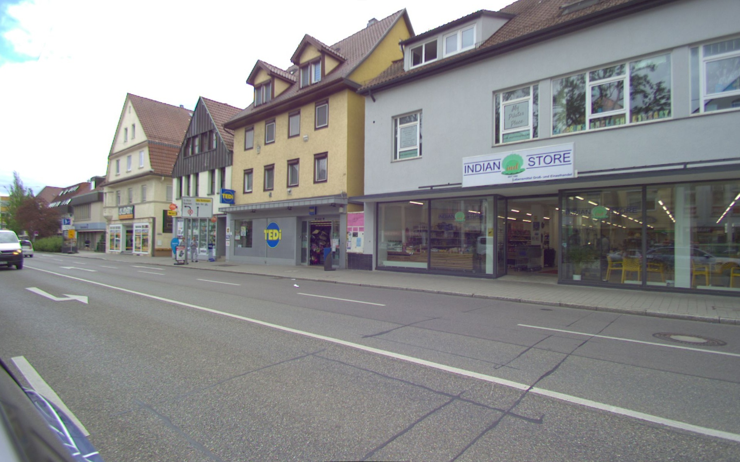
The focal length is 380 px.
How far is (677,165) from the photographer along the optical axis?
1031cm

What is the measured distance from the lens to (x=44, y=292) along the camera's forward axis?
35.0 feet

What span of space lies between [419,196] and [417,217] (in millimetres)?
5094

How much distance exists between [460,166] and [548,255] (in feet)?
29.6

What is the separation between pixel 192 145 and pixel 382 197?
1996 centimetres

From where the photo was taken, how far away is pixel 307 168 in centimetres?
2024

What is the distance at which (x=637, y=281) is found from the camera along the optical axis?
36.9 ft

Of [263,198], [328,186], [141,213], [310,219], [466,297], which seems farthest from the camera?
[141,213]

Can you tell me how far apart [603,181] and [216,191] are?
23.0 meters

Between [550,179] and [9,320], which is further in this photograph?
[550,179]

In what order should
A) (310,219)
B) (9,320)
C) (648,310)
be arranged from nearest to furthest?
(9,320) → (648,310) → (310,219)

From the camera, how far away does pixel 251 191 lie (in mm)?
23864

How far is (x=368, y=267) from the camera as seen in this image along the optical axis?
17.2m

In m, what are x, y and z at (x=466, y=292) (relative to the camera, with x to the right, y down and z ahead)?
(2.87, 1.71, 10.73)

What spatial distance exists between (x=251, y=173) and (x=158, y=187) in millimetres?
14784

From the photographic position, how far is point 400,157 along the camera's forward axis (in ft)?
54.0

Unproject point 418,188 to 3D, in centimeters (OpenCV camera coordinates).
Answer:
(220, -163, 1559)

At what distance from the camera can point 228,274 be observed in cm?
1815

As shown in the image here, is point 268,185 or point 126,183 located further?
point 126,183

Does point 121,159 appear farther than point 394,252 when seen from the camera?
Yes

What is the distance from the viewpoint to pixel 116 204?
131 feet

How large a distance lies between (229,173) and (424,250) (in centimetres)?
1516

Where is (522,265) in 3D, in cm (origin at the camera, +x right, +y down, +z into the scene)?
(677, 147, 1644)
